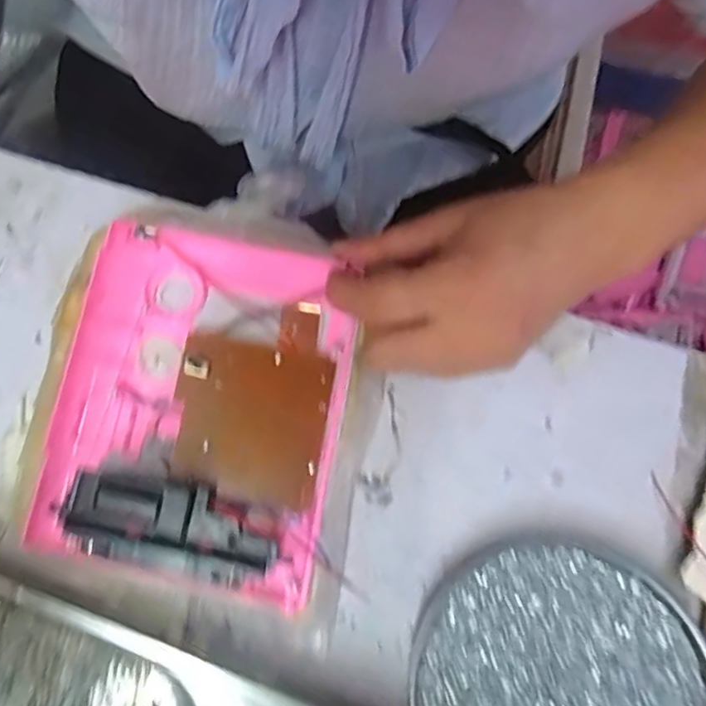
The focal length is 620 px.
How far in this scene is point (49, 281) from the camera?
0.330 m

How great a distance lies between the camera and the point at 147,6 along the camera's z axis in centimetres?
23.5

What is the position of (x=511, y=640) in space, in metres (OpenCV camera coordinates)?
(0.072, 0.136, 0.319)

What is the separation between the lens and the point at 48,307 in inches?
12.90

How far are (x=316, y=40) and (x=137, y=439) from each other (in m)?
0.201

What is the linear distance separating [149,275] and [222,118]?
0.088 m

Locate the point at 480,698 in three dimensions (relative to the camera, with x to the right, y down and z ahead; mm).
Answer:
(56, 160, 311)

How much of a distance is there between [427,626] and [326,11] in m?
0.284

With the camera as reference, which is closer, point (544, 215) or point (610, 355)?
point (544, 215)

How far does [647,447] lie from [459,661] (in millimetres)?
149

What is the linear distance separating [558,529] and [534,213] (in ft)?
0.521

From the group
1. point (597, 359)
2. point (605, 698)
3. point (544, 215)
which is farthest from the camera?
point (597, 359)

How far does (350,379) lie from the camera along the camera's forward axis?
11.90 inches

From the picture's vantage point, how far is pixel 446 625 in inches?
12.37

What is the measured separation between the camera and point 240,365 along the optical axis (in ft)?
0.972

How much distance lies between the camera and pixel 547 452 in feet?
1.143

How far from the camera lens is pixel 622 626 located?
322 millimetres

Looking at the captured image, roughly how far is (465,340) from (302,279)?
3.39 inches

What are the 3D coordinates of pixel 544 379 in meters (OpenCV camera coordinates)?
(0.099, 0.013, 0.355)

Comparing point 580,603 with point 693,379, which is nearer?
point 580,603

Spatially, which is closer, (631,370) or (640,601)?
(640,601)

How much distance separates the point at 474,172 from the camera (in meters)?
0.463

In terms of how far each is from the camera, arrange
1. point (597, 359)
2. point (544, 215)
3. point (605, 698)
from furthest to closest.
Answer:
point (597, 359)
point (605, 698)
point (544, 215)
